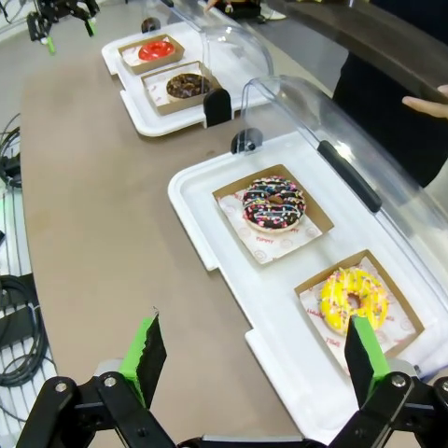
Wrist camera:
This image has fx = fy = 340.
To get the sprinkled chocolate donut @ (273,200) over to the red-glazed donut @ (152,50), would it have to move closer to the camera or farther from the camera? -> farther
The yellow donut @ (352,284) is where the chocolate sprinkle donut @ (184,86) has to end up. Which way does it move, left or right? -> right
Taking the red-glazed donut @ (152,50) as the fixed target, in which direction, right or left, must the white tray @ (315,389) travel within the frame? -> left
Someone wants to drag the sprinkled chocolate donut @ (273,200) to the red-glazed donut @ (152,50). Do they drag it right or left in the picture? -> left
